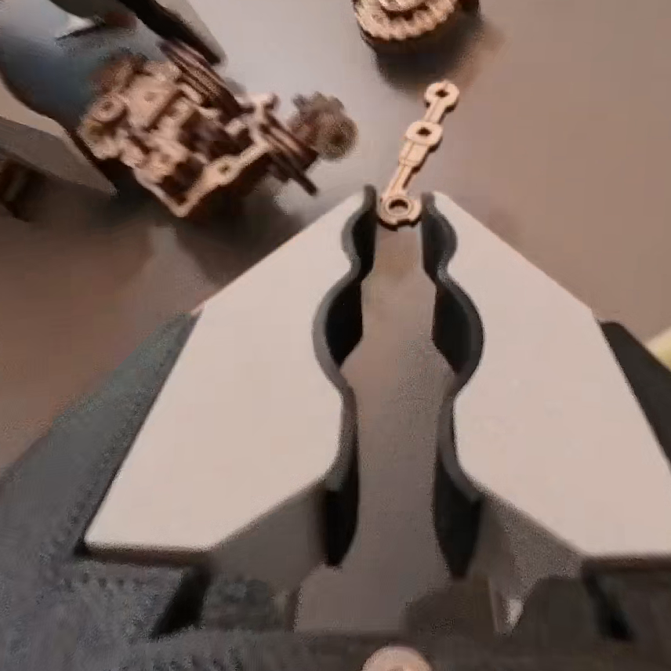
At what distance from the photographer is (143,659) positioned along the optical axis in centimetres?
5.8

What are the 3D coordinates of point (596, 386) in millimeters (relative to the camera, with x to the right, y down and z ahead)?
(35, 6, 81)

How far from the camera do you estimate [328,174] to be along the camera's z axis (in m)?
0.203

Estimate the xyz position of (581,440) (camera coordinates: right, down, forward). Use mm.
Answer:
(30, 12, 75)

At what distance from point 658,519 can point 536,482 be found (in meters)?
0.013

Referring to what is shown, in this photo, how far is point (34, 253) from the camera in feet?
0.750

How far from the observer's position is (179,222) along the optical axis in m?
0.215

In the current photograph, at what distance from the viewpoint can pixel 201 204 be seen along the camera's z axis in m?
0.185

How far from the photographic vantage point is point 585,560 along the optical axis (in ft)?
0.211

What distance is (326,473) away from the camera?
7.5 cm

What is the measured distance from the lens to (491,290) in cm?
9.8

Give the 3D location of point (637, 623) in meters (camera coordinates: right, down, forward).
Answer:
(0.028, 0.026, 0.060)

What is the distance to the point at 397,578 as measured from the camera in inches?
6.34
